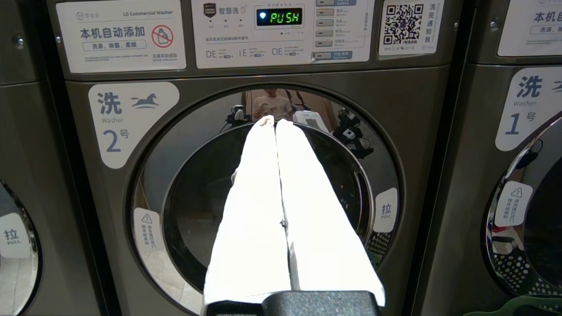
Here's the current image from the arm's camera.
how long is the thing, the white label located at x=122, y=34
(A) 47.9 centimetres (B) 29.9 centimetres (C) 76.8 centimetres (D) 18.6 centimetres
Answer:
D
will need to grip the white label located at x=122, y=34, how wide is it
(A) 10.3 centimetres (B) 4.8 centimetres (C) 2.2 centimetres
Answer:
A
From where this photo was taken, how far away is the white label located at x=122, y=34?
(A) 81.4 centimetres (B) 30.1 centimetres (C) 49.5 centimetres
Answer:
C
